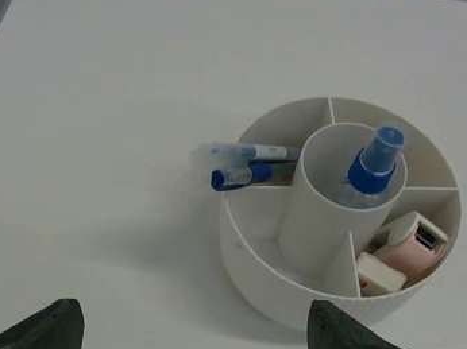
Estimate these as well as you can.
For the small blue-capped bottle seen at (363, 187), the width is 2.2 cm.
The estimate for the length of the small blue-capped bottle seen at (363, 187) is 5.1 cm.
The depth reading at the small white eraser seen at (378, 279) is 31.0 cm.
